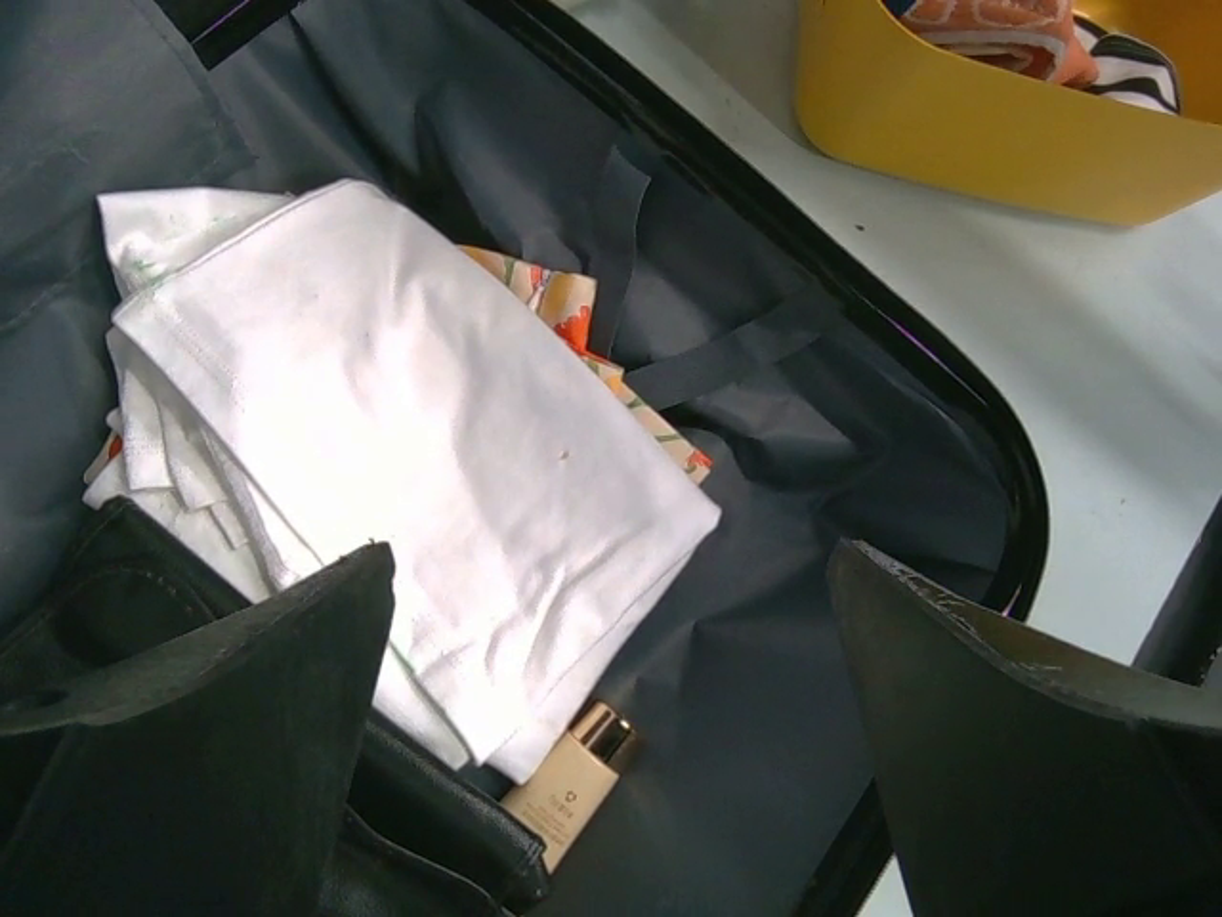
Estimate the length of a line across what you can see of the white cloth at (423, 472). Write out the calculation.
True size ≈ 25.2 cm
Opposite edges: (210, 242), (603, 667)
Size in the image = √((603 − 210)² + (667 − 242)²) = 579 px
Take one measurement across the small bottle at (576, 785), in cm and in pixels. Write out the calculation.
True size ≈ 3.2 cm
Opposite edges: (546, 758), (598, 806)
Size in the image = √((598 − 546)² + (806 − 758)²) = 71 px
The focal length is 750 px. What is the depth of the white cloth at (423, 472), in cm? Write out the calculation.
Distance = focal length × true size / size in the image = 750 × 25.2 / 579 = 32.6 cm
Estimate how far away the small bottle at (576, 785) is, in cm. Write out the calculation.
Distance = focal length × true size / size in the image = 750 × 3.2 / 71 = 33.8 cm
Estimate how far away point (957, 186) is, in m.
0.477
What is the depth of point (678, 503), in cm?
34.5
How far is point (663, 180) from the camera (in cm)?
33.6
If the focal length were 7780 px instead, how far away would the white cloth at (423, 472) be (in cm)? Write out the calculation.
Distance = focal length × true size / size in the image = 7780 × 25.2 / 579 = 338.6 cm
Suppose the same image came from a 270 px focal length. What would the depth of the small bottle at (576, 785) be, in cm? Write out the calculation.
Distance = focal length × true size / size in the image = 270 × 3.2 / 71 = 12.2 cm
